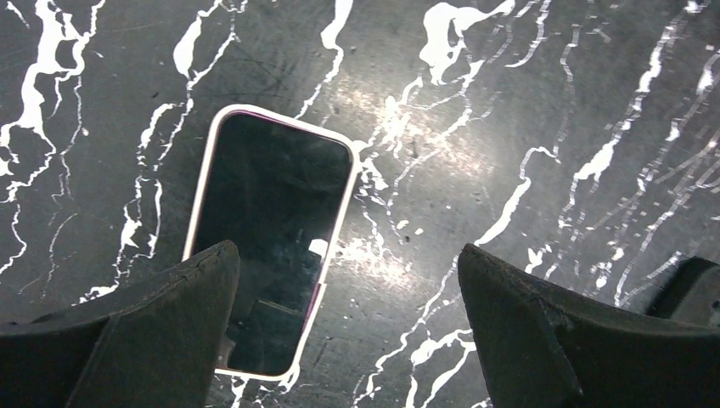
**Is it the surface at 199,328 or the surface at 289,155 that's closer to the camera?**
The surface at 199,328

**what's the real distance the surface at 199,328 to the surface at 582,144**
22.7 cm

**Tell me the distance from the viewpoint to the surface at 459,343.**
24.5 cm

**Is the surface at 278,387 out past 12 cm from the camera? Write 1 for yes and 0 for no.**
1

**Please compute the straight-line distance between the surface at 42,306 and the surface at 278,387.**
14.2 cm

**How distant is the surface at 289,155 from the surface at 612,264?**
22.5 cm

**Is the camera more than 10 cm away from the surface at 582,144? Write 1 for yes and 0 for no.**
1

